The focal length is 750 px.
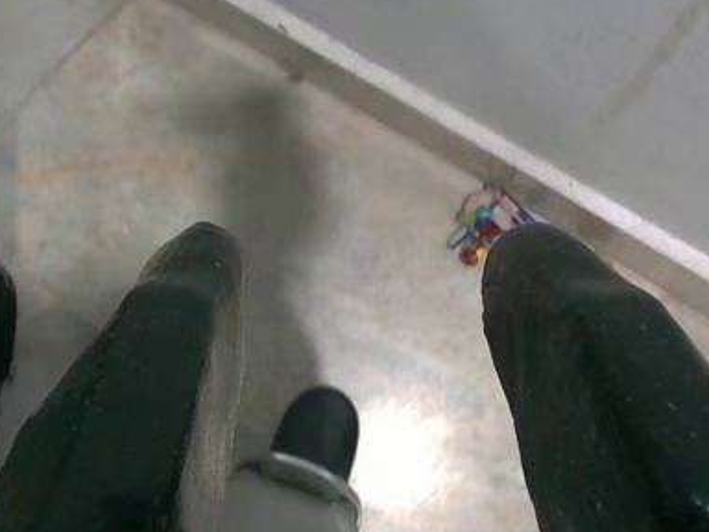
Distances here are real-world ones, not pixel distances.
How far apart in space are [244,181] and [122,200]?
4.43 inches

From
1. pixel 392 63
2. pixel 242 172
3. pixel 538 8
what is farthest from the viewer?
pixel 242 172

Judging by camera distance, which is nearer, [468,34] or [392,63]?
[468,34]

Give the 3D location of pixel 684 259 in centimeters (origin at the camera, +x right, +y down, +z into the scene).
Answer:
(24.8, -0.6, 58.9)

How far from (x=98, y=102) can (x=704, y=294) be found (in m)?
0.545

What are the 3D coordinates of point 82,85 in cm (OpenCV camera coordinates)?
(-25.4, -16.8, 67.4)

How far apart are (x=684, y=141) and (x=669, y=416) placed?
0.415m

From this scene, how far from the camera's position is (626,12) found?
35.3 centimetres

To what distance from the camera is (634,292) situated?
7.9cm

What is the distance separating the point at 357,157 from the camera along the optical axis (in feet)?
2.201

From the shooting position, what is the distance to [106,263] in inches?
26.21

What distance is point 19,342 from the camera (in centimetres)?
66.0

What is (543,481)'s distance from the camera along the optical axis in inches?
3.26

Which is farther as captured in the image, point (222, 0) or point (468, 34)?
point (222, 0)

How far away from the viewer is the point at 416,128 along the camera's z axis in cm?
63.2

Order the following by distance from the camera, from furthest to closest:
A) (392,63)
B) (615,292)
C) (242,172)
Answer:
1. (242,172)
2. (392,63)
3. (615,292)

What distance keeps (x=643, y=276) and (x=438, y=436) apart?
223 mm

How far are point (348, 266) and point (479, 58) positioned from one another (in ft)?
0.807

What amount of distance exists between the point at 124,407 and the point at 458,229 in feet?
2.027

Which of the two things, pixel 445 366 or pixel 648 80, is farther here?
pixel 445 366

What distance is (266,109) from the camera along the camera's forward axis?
674mm

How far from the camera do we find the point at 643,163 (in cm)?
49.0

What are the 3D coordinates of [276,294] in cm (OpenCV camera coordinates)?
(-7.0, 2.5, 66.6)
